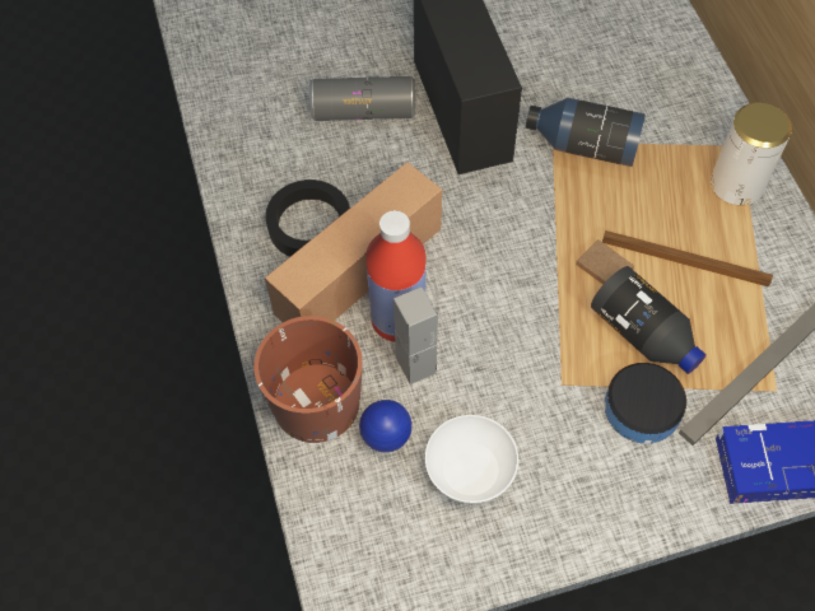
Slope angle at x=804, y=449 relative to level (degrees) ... 0 deg
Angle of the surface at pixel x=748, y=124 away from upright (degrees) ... 90 deg
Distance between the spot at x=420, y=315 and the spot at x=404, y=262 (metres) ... 0.06 metres
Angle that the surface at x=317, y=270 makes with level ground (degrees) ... 0 deg
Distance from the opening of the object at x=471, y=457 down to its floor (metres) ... 0.03 metres
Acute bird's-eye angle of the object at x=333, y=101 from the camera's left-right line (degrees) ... 2 deg
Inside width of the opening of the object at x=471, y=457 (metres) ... 0.09 metres
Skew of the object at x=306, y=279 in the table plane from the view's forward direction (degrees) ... 46 deg
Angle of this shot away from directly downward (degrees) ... 30 deg
